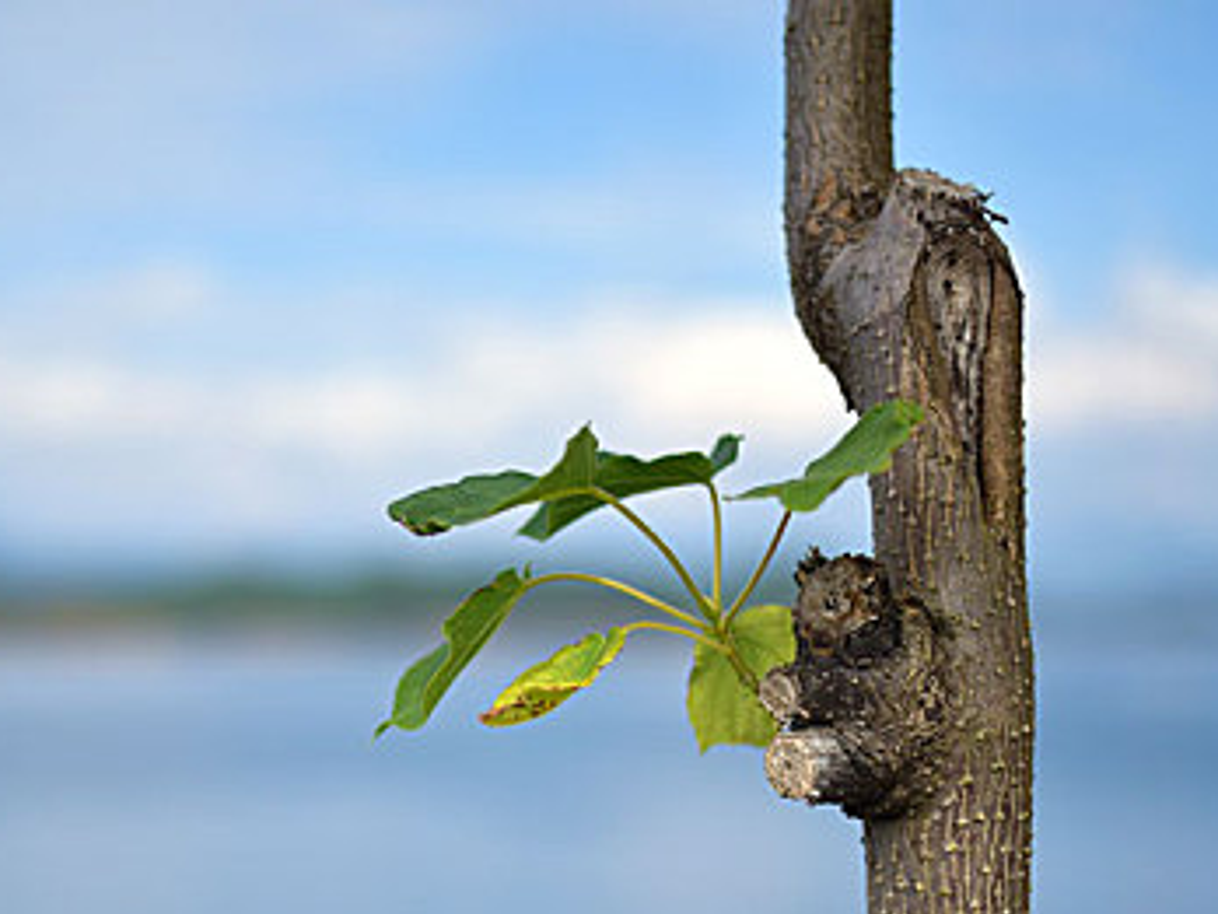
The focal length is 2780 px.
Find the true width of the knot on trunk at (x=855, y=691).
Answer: The knot on trunk at (x=855, y=691): about 43 millimetres.
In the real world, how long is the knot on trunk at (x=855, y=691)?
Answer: It's about 62 millimetres long.
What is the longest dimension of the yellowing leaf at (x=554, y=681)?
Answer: It comes to about 41 millimetres.
